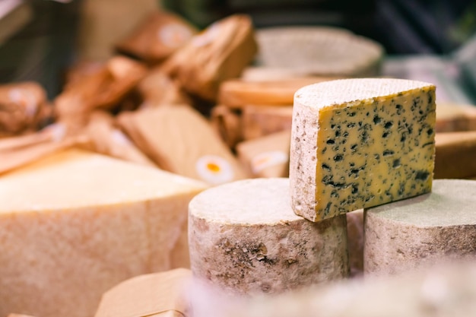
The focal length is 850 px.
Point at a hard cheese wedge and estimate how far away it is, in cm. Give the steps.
Position in the image: (360, 144)
Edges: (291, 185), (434, 99)
Apparent size = √((434 - 291)² + (185 - 99)²) = 167 px
Physical size ≈ 18.5 cm
Distance = focal length × physical size / apparent size = 850 × 18.5 / 167 = 94.2 cm
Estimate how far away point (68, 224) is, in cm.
116.1
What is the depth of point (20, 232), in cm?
115.8
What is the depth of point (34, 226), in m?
1.157
